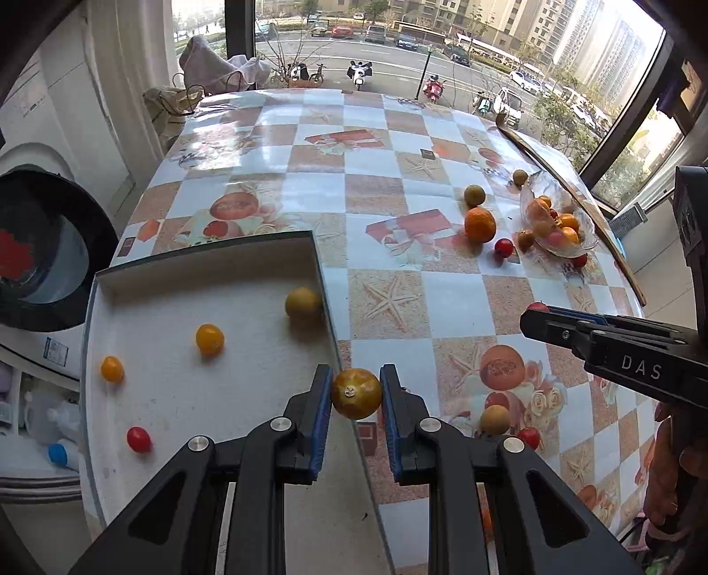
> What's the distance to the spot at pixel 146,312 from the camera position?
roughly 7.3 in
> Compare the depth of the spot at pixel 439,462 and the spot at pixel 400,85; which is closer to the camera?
the spot at pixel 439,462
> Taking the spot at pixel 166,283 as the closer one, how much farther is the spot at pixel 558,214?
roughly 4.3 in
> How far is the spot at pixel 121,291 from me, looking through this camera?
roughly 7.2 in
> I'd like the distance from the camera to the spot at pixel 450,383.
roughly 7.9 in
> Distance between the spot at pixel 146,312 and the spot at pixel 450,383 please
roughly 10.3 in
